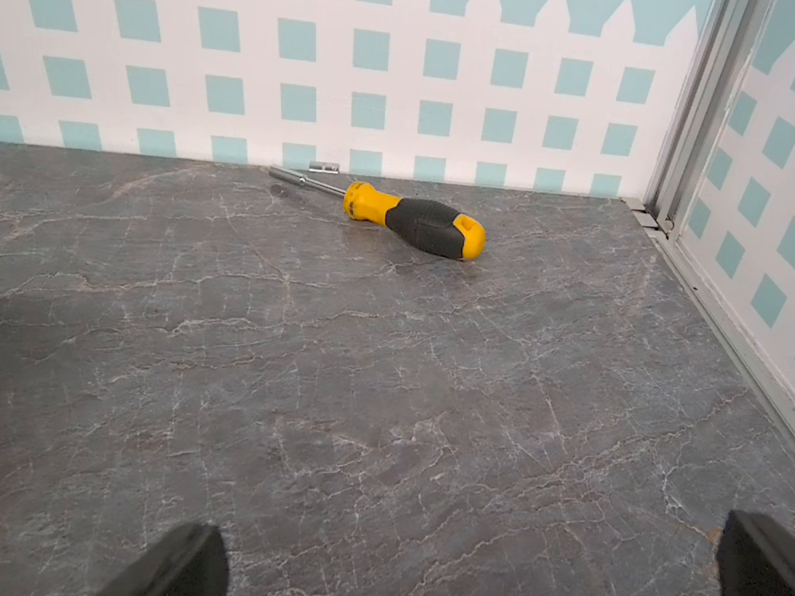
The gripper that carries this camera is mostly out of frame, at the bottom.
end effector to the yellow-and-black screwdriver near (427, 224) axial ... 28.5 cm
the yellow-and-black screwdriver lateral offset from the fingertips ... left by 3.4 cm
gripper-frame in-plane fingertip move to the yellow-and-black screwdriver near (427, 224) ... left by 3.4 cm, down by 6.1 cm
